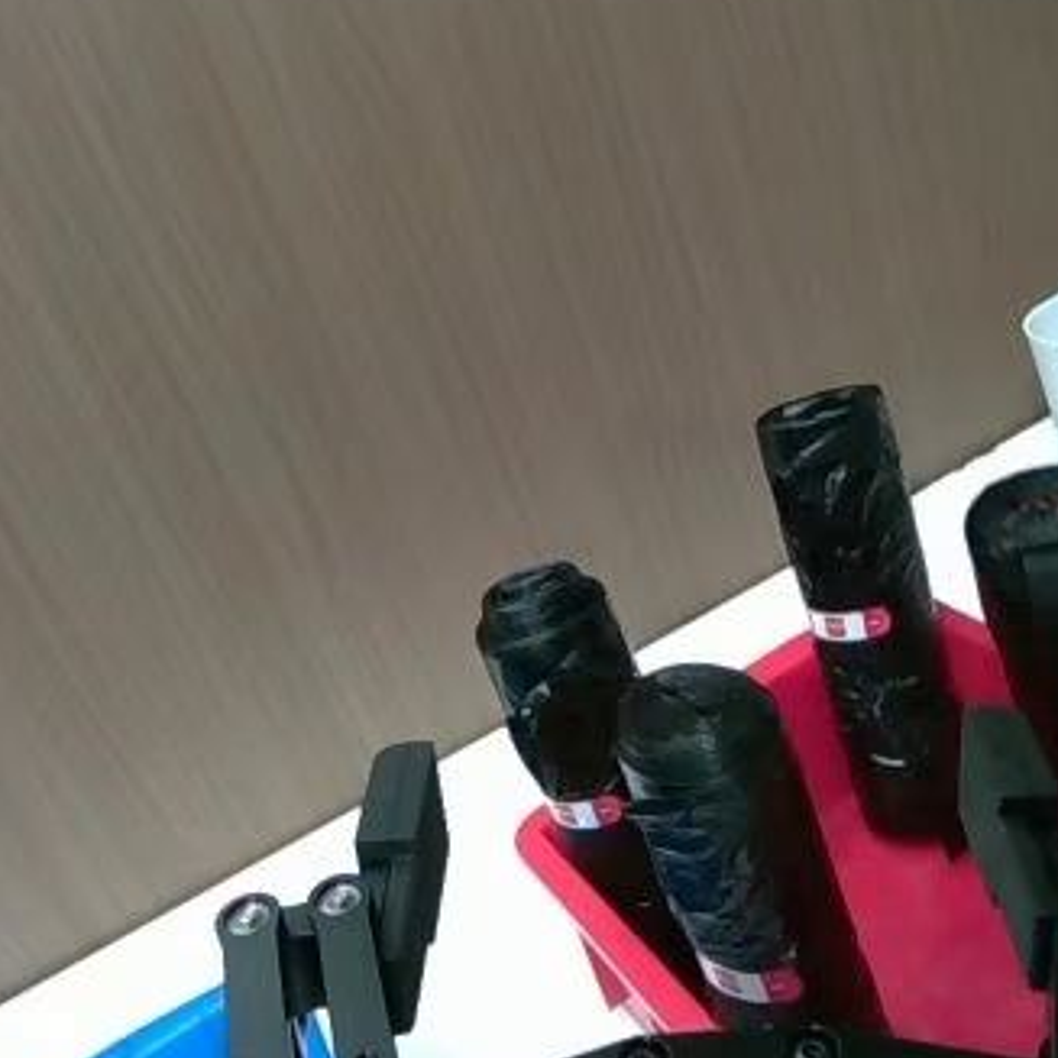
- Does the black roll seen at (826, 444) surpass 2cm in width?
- yes
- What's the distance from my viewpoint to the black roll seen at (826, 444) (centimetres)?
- Depth: 42.4cm.
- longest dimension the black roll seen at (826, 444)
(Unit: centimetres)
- 15.8cm or so.
